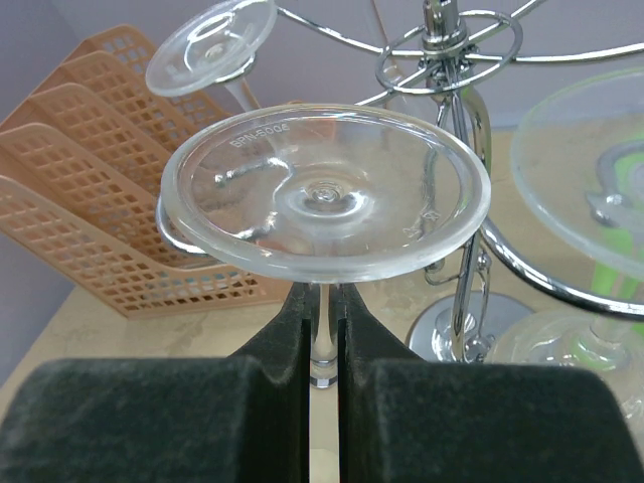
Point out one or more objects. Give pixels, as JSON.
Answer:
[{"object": "clear wine glass", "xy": [327, 196]}]

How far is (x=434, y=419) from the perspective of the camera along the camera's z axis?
1.25 inches

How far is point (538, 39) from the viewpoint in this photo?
0.50m

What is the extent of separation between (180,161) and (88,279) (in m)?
0.45

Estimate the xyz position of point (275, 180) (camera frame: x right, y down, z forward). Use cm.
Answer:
(-2.1, -2.5, 15.2)

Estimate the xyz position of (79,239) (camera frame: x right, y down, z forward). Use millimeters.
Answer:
(-278, -8, 437)

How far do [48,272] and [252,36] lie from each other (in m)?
0.68

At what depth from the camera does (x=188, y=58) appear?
185 millimetres

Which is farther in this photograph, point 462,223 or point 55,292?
point 55,292

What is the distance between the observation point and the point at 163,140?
0.62 meters

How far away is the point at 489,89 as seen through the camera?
22.28 inches

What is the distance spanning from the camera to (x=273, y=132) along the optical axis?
6.47 inches

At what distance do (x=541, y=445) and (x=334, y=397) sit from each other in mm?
409

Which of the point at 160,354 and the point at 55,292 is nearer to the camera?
the point at 160,354

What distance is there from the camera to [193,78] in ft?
0.57

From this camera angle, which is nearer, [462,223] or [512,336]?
[462,223]

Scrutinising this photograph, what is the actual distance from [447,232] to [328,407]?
340mm

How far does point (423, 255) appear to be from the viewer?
11.2 centimetres
